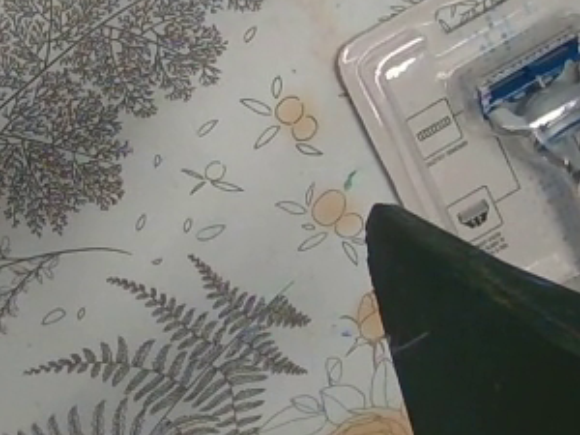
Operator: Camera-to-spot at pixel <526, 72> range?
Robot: Estimated at 0.258 metres.
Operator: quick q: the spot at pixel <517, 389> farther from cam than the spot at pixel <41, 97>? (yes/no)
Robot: no
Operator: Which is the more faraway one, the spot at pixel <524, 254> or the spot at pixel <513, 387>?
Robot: Farther: the spot at pixel <524, 254>
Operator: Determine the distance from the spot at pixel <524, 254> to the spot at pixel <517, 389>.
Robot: About 0.198 metres apart.
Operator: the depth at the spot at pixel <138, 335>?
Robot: 0.260 metres or so.
